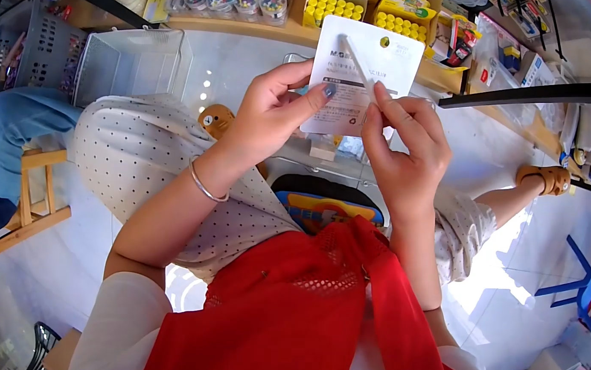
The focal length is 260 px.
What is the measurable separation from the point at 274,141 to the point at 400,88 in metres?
0.139

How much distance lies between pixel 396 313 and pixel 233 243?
25.1 cm

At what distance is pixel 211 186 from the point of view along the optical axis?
259 mm

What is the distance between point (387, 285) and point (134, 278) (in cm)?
28.1

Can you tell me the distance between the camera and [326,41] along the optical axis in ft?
0.660

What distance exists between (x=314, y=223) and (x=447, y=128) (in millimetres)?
540

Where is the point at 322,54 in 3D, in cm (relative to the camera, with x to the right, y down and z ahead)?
(2.4, -11.4, 21.0)

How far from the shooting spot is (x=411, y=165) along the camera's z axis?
195 mm

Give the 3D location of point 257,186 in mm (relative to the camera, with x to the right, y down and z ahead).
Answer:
(-66, 3, 460)

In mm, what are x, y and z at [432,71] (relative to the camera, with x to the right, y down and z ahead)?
(365, -305, 587)

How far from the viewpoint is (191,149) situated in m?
0.361

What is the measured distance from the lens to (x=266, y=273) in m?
0.325

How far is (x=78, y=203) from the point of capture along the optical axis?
794mm

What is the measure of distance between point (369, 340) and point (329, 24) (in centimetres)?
28.2

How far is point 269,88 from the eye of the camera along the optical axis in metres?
0.222

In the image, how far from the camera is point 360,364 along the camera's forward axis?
0.182 m

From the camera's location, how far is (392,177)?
8.38 inches
